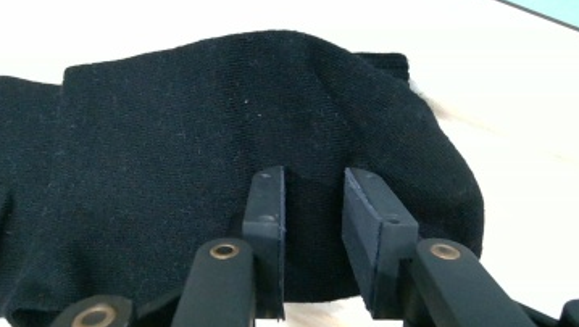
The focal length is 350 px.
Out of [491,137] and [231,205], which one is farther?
[491,137]

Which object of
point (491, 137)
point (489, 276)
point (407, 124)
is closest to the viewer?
point (489, 276)

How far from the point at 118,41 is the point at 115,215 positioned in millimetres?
69

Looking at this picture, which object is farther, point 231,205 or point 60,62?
point 60,62

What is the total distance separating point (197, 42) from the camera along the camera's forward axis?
0.097m

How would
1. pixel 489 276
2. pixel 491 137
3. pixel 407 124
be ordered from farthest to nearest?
1. pixel 491 137
2. pixel 407 124
3. pixel 489 276

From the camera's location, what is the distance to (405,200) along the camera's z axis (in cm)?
9.3

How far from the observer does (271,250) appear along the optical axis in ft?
0.230

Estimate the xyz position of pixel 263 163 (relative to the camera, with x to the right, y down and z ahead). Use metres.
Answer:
(-0.007, 0.000, 0.096)

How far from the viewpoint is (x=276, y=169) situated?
0.308 feet

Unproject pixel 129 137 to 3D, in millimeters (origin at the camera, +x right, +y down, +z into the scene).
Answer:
(-45, -7, 98)

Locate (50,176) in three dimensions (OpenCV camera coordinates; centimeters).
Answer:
(-7.2, 0.4, 10.4)

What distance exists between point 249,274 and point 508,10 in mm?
125

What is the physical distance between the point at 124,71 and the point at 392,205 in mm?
85

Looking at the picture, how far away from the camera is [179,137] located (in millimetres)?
96

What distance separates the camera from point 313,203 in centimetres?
9.5

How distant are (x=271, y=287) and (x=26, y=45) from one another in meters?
0.132

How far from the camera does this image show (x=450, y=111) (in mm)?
121

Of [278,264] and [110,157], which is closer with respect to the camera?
[278,264]

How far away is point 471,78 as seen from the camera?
0.397 ft

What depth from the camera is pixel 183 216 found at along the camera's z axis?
0.096m

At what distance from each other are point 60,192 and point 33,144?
0.021m

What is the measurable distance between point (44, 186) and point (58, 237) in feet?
0.058
